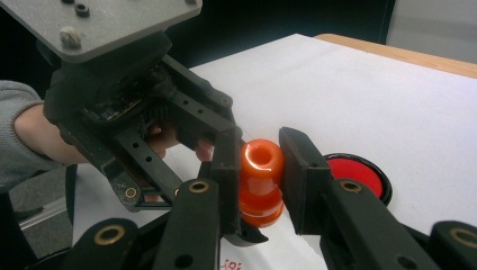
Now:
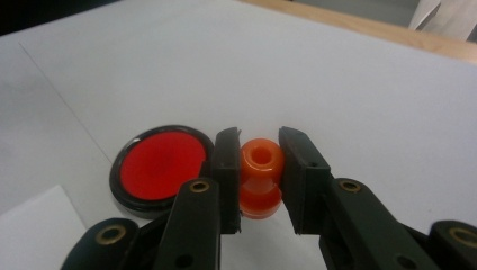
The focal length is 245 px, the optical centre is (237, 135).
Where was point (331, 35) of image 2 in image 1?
[471, 87]
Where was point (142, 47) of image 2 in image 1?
[287, 88]
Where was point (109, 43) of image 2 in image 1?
[258, 82]
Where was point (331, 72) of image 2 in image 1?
out of view
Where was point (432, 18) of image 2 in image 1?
out of view
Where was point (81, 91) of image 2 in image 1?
[250, 119]
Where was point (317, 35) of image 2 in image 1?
[455, 86]
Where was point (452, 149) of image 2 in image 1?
out of view
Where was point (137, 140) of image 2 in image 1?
hidden
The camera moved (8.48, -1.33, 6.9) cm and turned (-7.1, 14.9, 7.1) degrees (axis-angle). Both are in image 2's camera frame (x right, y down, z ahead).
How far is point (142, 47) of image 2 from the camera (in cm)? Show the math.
Same point in image 1: (287, 88)
Lens distortion: small
Corrected for the turn = (287, 88) rotated by (7.1, -14.9, -7.1) degrees = (215, 55)
Disparity in x = 215 - 142 = 73 px
Pixels from centre = 215 - 237 = -22 px
Depth = (focal length * move right - pixels from centre * move ahead) / disparity = (245 * 8.48 - (-22) * 6.9) / 73 = (2077.6 - (-151.8)) / 73 = 2229.4 / 73 = 30.5 cm
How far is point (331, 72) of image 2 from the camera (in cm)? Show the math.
Same point in image 1: out of view, so can't triangulate
Depth: about 23.4 cm
